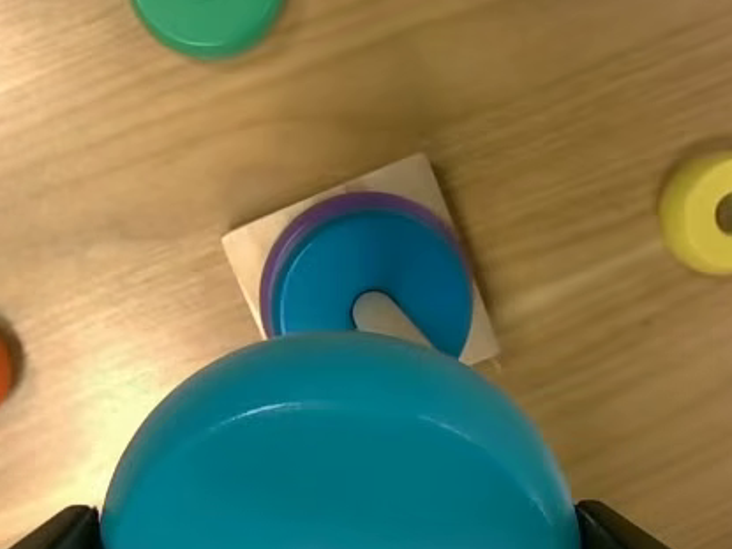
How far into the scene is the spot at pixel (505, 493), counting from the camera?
3.1in.
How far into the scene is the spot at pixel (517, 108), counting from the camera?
11.2in.
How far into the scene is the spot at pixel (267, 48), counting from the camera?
10.7in.
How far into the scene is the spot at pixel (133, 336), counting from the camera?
10.9in.
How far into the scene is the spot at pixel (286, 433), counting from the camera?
3.1in.
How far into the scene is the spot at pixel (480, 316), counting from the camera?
10.7in.
